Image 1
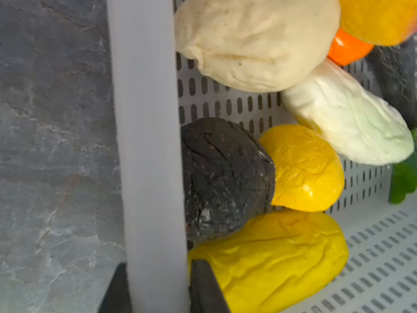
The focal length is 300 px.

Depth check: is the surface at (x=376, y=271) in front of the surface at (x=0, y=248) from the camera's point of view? No
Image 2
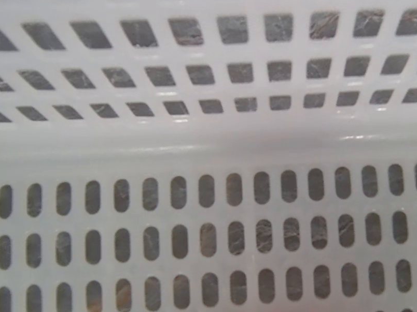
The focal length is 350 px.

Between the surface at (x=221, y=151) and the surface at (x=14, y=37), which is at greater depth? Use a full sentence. Of the pair the surface at (x=221, y=151) and the surface at (x=14, y=37), the one farther out is the surface at (x=221, y=151).
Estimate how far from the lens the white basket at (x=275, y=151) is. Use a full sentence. The distance between the lens and the white basket at (x=275, y=151) is 12cm.
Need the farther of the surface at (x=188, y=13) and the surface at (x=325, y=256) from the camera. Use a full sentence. Out of the surface at (x=188, y=13) and the surface at (x=325, y=256), the one further from the camera is the surface at (x=325, y=256).
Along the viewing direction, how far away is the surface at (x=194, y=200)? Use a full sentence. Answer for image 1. The surface at (x=194, y=200) appears at a camera distance of 15cm.
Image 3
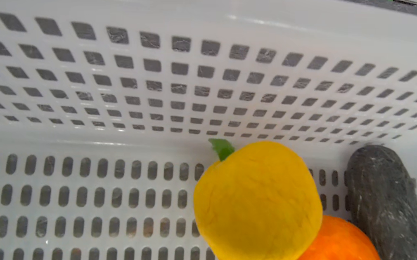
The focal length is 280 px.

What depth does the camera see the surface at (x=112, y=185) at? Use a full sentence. Looking through the camera, the surface at (x=112, y=185) is about 17cm away.
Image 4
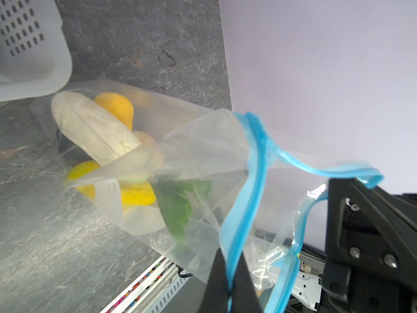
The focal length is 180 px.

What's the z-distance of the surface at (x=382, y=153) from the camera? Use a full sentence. The estimated depth of the surface at (x=382, y=153) from the camera is 45cm.
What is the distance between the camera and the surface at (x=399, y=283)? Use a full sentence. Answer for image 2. The surface at (x=399, y=283) has a depth from the camera of 10cm.
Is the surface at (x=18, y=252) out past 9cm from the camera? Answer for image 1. Yes
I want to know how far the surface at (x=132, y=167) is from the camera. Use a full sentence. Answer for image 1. The surface at (x=132, y=167) has a depth from the camera of 7cm.
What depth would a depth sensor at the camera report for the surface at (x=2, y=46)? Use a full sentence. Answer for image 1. From the lens, the surface at (x=2, y=46) is about 14cm away.
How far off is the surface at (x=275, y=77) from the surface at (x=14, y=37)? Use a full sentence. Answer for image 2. The 3D distance between the surface at (x=14, y=37) and the surface at (x=275, y=77) comes to 6cm.
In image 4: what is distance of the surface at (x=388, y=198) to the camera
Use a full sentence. The camera's distance to the surface at (x=388, y=198) comes out to 11cm.
